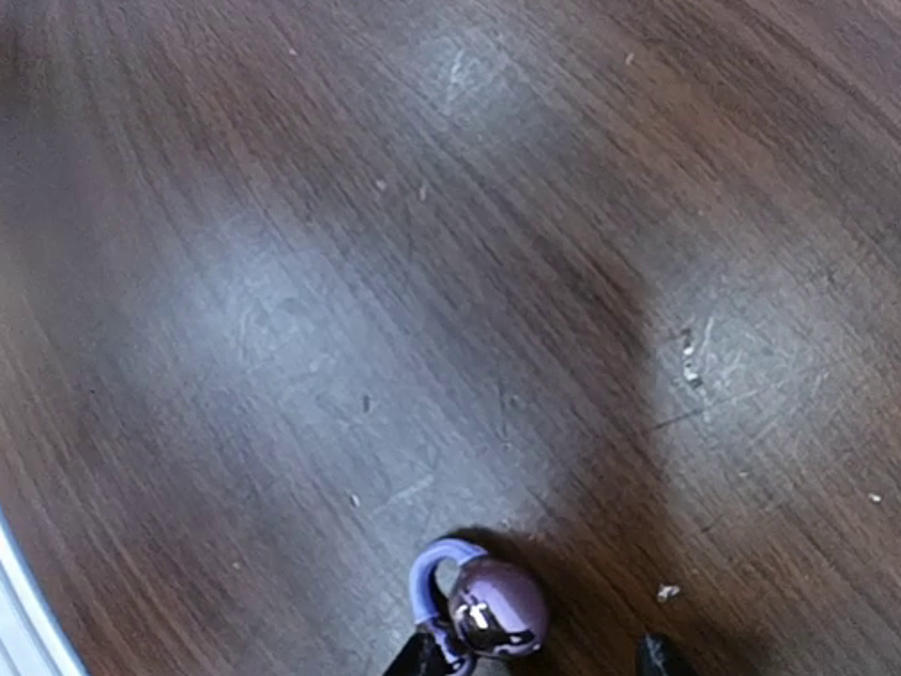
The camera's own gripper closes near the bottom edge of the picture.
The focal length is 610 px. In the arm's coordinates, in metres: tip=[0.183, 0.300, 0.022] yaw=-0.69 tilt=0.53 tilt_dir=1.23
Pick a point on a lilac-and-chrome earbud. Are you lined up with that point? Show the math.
Lilac-and-chrome earbud: at (494, 612)
Going straight down, the gripper lands at: (546, 650)
Error right in the image ≈ -0.008 m
Error up in the image ≈ 0.009 m
Image right, in the arm's axes = (cos(yaw), sin(yaw)) = (cos(-0.69), sin(-0.69)) = (0.771, -0.637)
Image up, in the arm's axes = (-sin(yaw), cos(yaw)) = (0.637, 0.771)
Move = error right × image right + error up × image up = -0.008 × (0.771, -0.637) + 0.009 × (0.637, 0.771) = (0.000, 0.012) m
New position = tip + move = (0.183, 0.300) + (0.000, 0.012) = (0.183, 0.312) m
Length of the move = √(0.000² + 0.012²) = 0.012 m
Lined up (within 0.02 m)? 0.012 < 0.02, so yes
